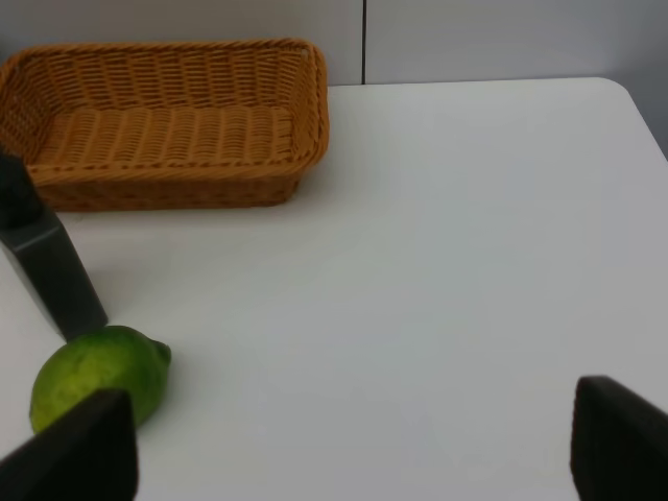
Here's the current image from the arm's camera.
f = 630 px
Q: If I widen the canvas only on the side where the dark grey pump bottle near (x=40, y=249) lies relative to the gripper, do I extend the right or left edge?
A) left
B) right
A: A
Q: Suppose the planner mirrors the frame horizontally. Which side, left or right, holds the dark grey pump bottle near (x=40, y=249)?
A) right
B) left
A: A
Q: If the image were rotated by two quarter turns, would the green fruit near (x=112, y=357) sit on the left or right?
A) left
B) right
A: B
